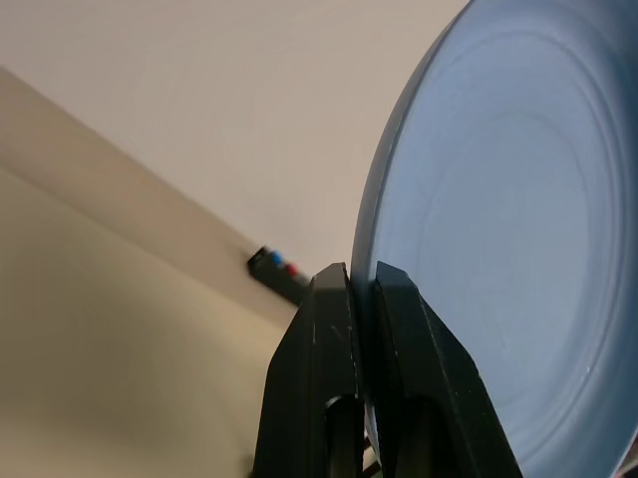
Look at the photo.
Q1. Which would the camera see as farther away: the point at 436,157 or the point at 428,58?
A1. The point at 436,157 is further.

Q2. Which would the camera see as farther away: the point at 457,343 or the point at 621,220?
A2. The point at 621,220 is further.

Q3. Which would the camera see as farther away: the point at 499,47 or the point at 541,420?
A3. The point at 541,420 is further.

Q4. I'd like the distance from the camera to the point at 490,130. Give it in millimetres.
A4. I'd say 131 mm.

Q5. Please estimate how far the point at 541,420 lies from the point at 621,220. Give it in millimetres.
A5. Around 105 mm, point to point.

